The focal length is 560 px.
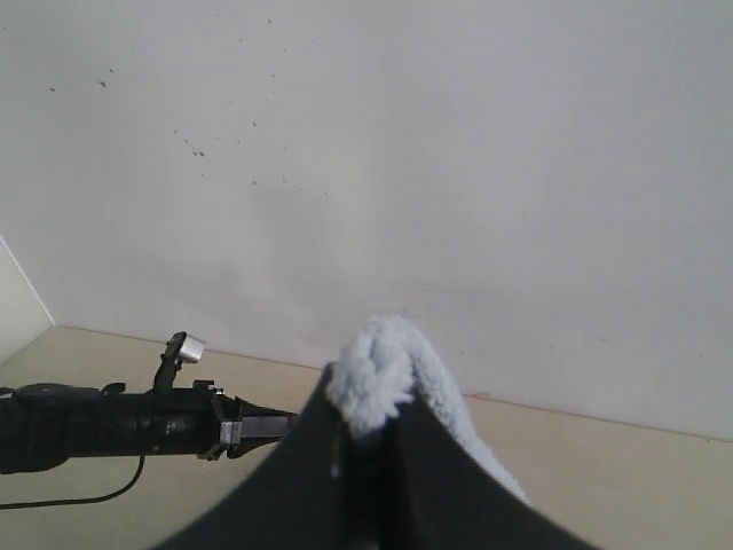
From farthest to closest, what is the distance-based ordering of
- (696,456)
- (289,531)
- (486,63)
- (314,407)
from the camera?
(696,456)
(486,63)
(314,407)
(289,531)

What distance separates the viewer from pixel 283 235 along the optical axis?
64.7 cm

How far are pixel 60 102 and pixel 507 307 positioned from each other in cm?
56.2

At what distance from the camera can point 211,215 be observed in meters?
0.677

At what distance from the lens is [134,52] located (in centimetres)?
57.9

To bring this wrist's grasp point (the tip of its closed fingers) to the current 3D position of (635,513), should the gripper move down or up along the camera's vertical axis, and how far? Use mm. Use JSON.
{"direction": "down", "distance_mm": 204}

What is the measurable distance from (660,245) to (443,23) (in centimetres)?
25.5

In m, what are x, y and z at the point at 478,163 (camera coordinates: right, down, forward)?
(0.100, -0.076, 0.498)

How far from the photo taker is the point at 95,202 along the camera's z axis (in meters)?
0.755

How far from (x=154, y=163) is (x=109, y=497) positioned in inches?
15.09

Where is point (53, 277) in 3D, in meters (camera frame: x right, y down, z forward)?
(-0.505, 0.046, 0.923)

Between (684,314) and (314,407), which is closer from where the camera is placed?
(314,407)

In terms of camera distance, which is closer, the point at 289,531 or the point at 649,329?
the point at 289,531

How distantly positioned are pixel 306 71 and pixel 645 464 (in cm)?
49.2

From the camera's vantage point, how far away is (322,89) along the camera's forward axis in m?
0.517

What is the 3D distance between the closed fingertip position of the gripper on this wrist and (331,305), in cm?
56.6

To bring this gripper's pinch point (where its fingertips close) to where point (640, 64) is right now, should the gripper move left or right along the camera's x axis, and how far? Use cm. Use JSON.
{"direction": "right", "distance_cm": 19.6}

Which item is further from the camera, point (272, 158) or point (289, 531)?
point (272, 158)

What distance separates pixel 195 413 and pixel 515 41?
1.258ft

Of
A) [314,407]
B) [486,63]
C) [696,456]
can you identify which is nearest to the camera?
[314,407]

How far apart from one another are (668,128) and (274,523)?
44.4cm

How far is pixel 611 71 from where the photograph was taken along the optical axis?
414 millimetres

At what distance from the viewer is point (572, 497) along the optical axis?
535mm

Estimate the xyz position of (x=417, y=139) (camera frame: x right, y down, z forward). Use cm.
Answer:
(4.8, -9.9, 50.8)

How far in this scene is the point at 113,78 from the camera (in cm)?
61.2

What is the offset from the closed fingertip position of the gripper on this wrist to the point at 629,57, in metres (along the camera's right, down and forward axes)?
(0.188, -0.168, 0.284)

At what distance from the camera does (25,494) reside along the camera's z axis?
2.244 feet
